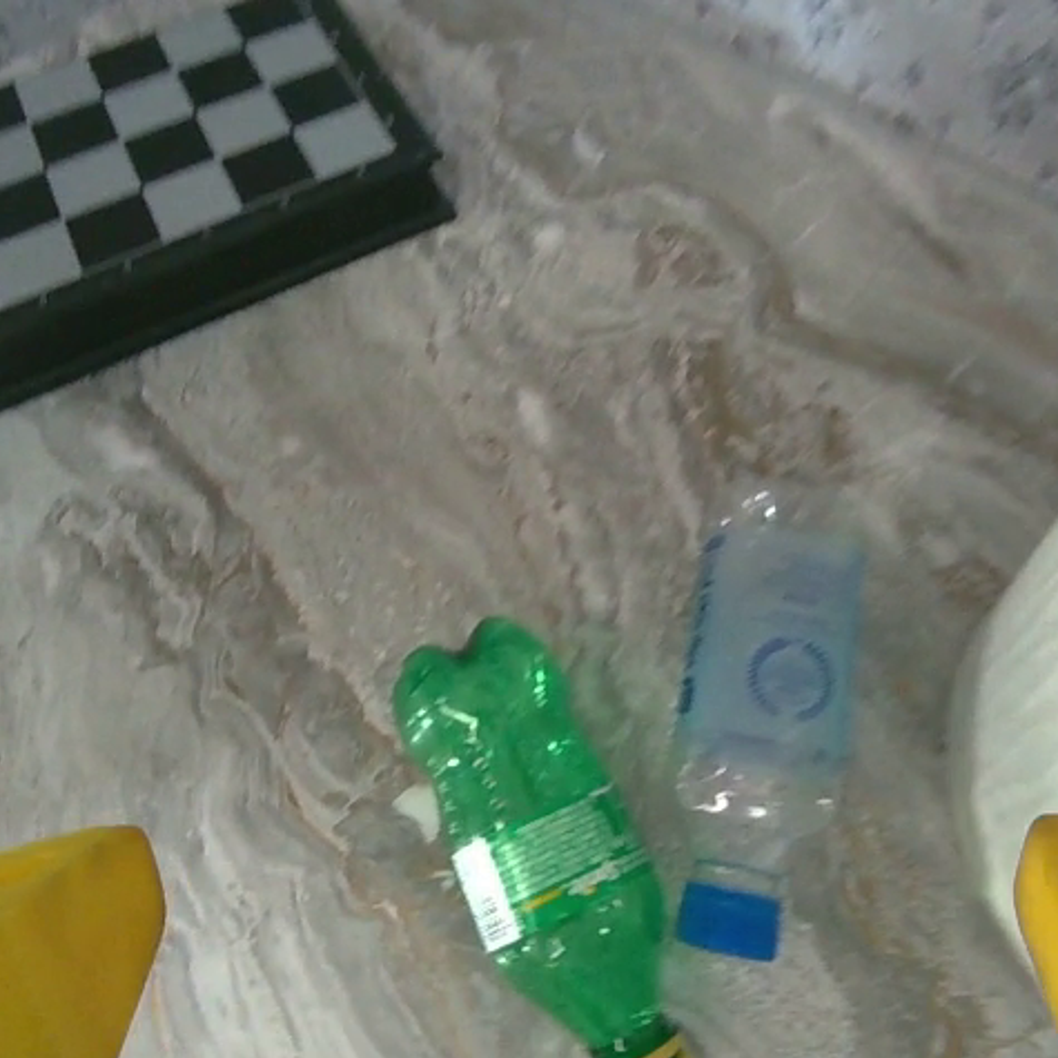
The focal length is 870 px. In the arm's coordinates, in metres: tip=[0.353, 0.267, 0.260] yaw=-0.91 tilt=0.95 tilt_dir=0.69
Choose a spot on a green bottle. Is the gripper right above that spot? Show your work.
Green bottle: pixel (557, 878)
Where the gripper would land: (614, 964)
Error right in the image: about -0.016 m
Error up in the image: about 0.023 m
Image right, in the arm's axes = (cos(yaw), sin(yaw)) = (cos(-0.91), sin(-0.91)) = (0.614, -0.790)
Image up, in the arm's axes = (-sin(yaw), cos(yaw)) = (0.790, 0.614)
Move = error right * image right + error up * image up = -0.016 * (0.614, -0.790) + 0.023 * (0.790, 0.614) = (0.008, 0.027) m
New position = tip + move = (0.353, 0.267) + (0.008, 0.027) = (0.361, 0.294) m
Distance to move = sqrt(0.008^2 + 0.027^2) = 0.028 m
Lined up (within 0.02 m)? 0.028 >= 0.02, so no
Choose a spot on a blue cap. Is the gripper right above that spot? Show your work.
Blue cap: pixel (729, 923)
Where the gripper would land: (614, 964)
Error right in the image: about 0.036 m
Error up in the image: about 0.012 m
Image right, in the arm's axes = (cos(yaw), sin(yaw)) = (cos(-0.91), sin(-0.91)) = (0.614, -0.790)
Image up, in the arm's axes = (-sin(yaw), cos(yaw)) = (0.790, 0.614)
Move = error right * image right + error up * image up = 0.036 * (0.614, -0.790) + 0.012 * (0.790, 0.614) = (0.032, -0.021) m
New position = tip + move = (0.353, 0.267) + (0.032, -0.021) = (0.385, 0.246) m
Distance to move = sqrt(0.032^2 + (-0.021)^2) = 0.038 m
Lined up (within 0.02 m)? 0.038 >= 0.02, so no
